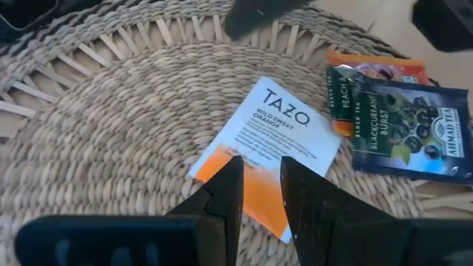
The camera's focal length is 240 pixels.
**Would the orange peach sachet at 341,96 mostly fit inside a crop of the image's right half?
(A) no
(B) yes**
(B) yes

**If paper is unrolled rightward across the image from beyond both, which of the dark blackcurrant sachet at 406,126 or the white-and-orange Tazo sachet at 270,148 vanishes under it second?
(A) the white-and-orange Tazo sachet
(B) the dark blackcurrant sachet**
(B) the dark blackcurrant sachet

**Were the orange peach sachet at 341,96 and the white-and-orange Tazo sachet at 270,148 swapped, would the camera then see the orange peach sachet at 341,96 to the right or left of the white-and-orange Tazo sachet at 270,148?
(A) right
(B) left**
(B) left

